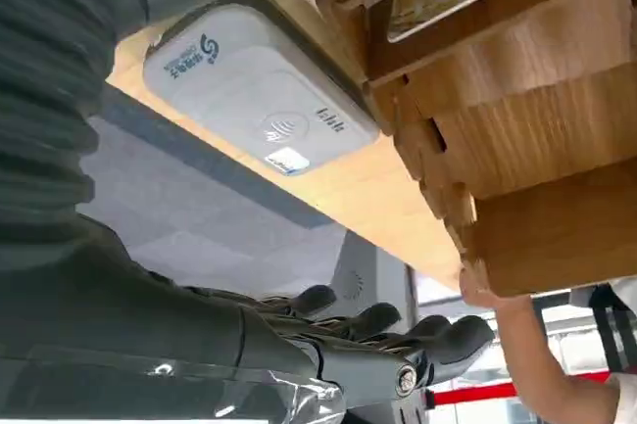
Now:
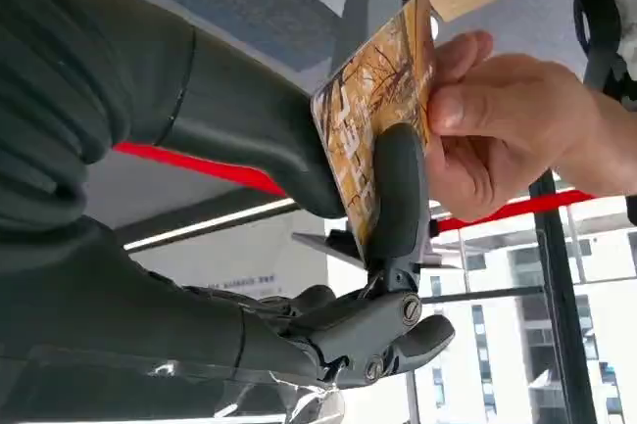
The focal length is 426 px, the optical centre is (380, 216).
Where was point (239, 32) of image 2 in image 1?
[261, 198]
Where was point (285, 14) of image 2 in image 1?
hidden
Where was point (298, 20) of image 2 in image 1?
hidden
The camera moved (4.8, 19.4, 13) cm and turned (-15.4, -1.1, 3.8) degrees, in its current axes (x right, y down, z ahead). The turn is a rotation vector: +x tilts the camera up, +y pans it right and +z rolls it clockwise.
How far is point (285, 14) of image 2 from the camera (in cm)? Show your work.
Match in image 1: hidden, so can't triangulate
Estimated depth ~ 161.0 cm
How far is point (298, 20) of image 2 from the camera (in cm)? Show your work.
Match in image 1: hidden, so can't triangulate
Estimated depth ~ 165.0 cm
